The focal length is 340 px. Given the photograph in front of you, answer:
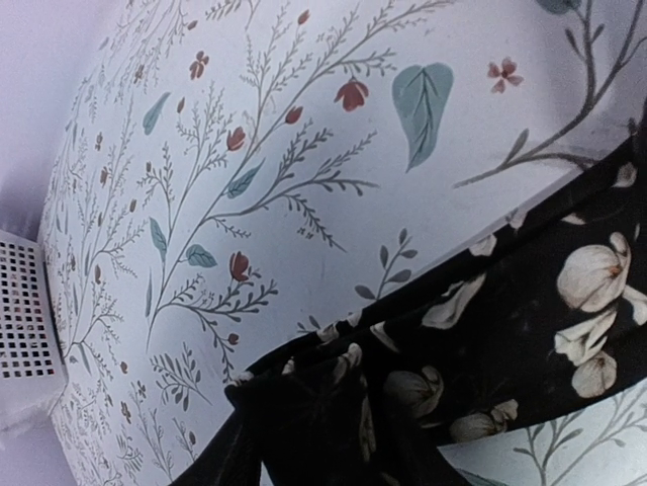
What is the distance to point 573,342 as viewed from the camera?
0.212ft

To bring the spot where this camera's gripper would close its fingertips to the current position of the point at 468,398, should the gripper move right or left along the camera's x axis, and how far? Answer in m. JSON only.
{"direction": "right", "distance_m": 0.039}

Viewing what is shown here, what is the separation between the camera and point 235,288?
0.444ft

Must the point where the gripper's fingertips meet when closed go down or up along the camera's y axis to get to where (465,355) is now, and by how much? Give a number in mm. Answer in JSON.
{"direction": "up", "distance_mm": 22}

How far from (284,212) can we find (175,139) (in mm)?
88

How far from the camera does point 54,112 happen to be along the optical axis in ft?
1.035

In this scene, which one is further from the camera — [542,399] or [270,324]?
[270,324]

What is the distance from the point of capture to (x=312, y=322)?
0.114 metres

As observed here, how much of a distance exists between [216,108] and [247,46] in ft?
0.107

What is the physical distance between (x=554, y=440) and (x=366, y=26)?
143 mm

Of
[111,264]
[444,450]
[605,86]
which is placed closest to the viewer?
[605,86]

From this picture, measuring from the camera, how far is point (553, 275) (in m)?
0.068

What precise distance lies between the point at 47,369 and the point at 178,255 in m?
0.286

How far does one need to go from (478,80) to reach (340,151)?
0.049 meters

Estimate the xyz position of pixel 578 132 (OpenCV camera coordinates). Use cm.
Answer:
(6.7, -2.8, 7.0)

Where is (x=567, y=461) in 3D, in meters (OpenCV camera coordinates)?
(0.069, 0.062, 0.065)

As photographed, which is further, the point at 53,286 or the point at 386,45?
the point at 53,286

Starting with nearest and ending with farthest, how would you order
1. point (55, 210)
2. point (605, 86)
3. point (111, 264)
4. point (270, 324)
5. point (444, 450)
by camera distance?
point (605, 86), point (444, 450), point (270, 324), point (111, 264), point (55, 210)

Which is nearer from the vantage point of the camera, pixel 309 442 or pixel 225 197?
pixel 309 442

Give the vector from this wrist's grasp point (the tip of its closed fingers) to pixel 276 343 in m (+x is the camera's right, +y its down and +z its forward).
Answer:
(-0.017, -0.013, 0.029)

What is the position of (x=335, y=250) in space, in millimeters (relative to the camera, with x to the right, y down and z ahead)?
(5, 4, 110)

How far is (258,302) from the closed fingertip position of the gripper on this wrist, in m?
0.050

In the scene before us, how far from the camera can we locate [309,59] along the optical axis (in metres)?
0.119

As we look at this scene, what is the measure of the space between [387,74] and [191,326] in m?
0.136

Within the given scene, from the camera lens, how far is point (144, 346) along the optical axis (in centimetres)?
18.1

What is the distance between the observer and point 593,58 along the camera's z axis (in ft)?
0.214

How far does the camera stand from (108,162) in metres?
0.220
